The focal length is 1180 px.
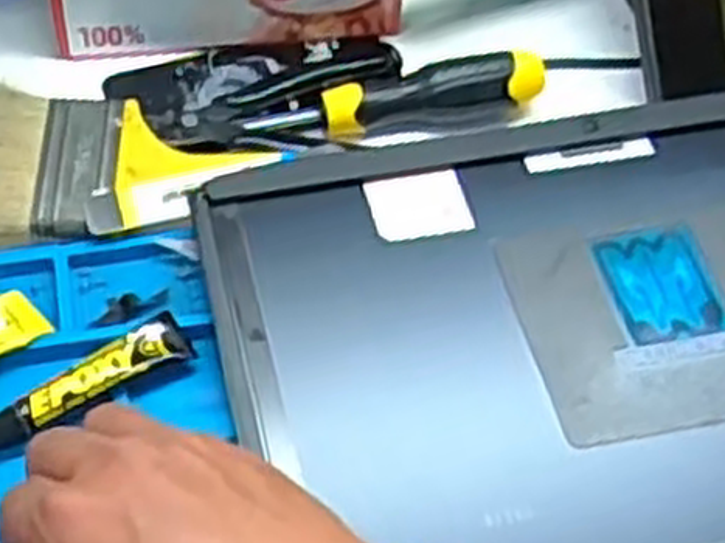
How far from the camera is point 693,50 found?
91.0 centimetres

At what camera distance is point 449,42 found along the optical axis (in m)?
0.61

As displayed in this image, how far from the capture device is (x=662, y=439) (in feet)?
1.50

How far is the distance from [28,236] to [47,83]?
0.11 meters

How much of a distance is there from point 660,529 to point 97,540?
0.21m

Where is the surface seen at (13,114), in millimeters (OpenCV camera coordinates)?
(-158, -71, 518)

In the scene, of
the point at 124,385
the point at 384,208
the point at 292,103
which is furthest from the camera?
the point at 292,103

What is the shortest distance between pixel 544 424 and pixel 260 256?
0.430 feet

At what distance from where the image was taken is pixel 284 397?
455mm

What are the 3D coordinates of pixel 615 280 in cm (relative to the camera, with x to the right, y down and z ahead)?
(10.3, 0.3, 50.1)

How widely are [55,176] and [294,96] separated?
0.421 feet

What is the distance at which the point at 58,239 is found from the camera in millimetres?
497

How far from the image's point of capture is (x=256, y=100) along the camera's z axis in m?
0.57

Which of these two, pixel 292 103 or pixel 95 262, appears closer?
pixel 95 262

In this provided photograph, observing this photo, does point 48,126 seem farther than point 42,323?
Yes

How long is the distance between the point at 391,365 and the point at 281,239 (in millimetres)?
73

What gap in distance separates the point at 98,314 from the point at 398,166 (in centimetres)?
14.6

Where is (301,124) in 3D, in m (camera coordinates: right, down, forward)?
(-0.029, -0.070, 0.558)

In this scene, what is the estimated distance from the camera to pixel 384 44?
61.1 cm

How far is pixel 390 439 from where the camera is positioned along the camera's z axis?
0.45 meters

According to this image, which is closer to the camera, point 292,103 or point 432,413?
point 432,413

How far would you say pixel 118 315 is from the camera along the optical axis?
1.594ft

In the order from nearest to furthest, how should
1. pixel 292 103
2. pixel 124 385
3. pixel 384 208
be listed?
pixel 124 385
pixel 384 208
pixel 292 103
